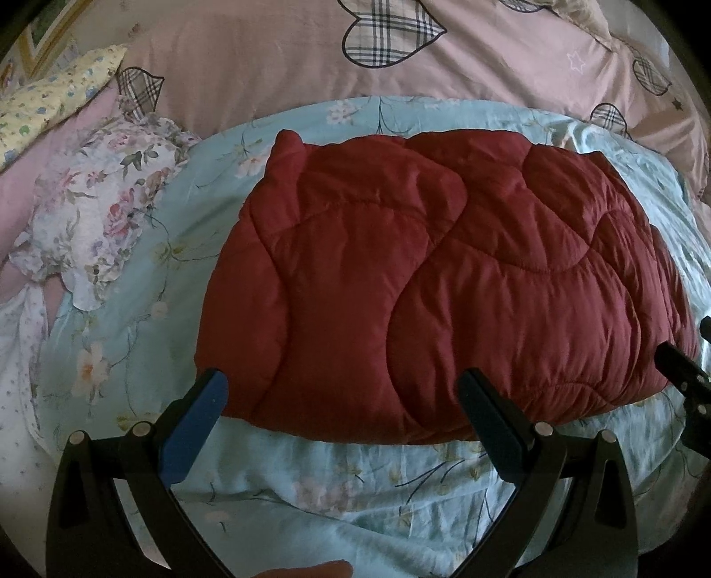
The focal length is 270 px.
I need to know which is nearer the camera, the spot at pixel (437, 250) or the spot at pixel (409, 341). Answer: spot at pixel (409, 341)
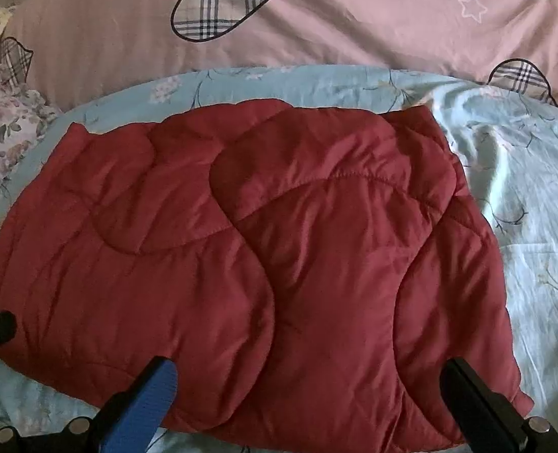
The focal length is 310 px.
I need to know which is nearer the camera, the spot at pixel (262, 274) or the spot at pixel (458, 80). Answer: spot at pixel (262, 274)
